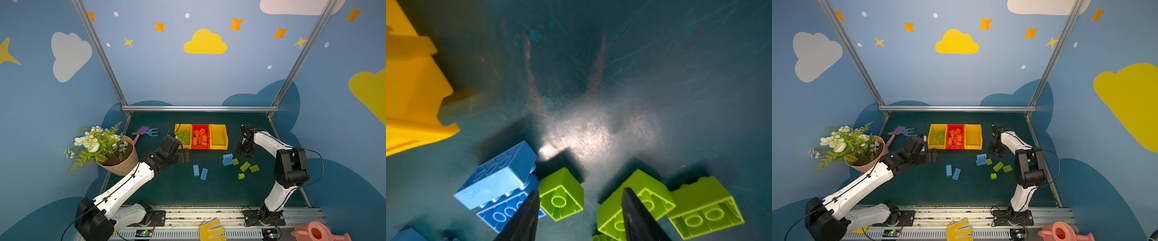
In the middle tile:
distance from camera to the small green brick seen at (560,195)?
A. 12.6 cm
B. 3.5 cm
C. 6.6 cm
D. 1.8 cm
A
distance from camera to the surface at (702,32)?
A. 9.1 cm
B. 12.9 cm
A
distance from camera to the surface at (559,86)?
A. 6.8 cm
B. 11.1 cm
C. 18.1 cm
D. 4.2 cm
B
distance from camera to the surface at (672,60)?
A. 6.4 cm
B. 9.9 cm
B
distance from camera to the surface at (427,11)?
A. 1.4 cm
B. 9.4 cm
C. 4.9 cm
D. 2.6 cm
B
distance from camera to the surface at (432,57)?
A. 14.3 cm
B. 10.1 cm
B
